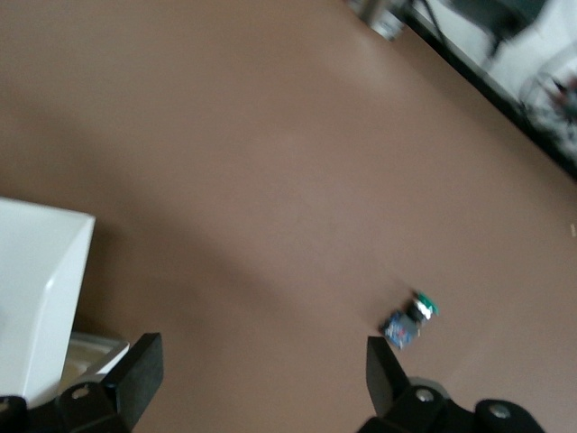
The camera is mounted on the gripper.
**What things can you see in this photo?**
Black gripper fingers, a small blue and green item, a white angular object, a brown surface, and some dark cables in the top right corner.

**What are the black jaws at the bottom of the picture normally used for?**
They are normally used to grasp and hold objects.

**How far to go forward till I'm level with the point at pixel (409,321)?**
approximately 29.7 centimetres

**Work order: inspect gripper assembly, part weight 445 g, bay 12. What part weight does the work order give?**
445 g

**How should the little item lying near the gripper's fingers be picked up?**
Gently, with a light grip

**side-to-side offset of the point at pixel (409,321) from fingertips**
right 17.6 centimetres

